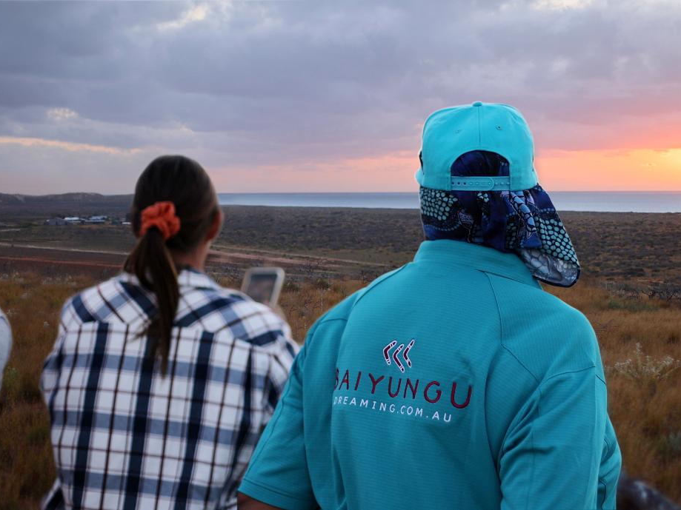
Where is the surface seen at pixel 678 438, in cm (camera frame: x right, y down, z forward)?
(234, 128, 432)

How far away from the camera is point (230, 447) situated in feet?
6.03

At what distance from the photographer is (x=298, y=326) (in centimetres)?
892

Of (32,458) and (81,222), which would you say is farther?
(81,222)

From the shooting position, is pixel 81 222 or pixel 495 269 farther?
pixel 81 222

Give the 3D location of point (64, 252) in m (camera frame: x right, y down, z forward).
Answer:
(-11.86, -0.10, 28.77)

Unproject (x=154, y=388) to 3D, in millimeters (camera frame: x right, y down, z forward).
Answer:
(-507, 367, 1812)

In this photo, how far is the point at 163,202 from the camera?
1880 millimetres

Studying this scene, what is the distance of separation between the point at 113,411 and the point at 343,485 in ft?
2.60

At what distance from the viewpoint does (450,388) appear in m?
1.14

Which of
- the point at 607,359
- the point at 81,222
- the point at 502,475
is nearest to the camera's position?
the point at 502,475

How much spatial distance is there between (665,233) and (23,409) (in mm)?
49777

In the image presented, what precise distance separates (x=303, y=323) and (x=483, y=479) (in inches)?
316

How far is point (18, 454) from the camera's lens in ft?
14.7

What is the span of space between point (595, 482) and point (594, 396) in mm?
148

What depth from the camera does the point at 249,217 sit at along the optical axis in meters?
79.6

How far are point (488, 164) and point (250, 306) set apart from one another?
2.93 ft

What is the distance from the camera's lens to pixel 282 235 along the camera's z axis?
169ft

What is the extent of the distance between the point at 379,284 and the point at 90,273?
20121 mm

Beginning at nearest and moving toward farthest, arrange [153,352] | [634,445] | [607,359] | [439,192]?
[439,192]
[153,352]
[634,445]
[607,359]

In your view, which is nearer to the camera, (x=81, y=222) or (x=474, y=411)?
(x=474, y=411)

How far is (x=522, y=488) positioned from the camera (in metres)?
1.04

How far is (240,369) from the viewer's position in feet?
5.99
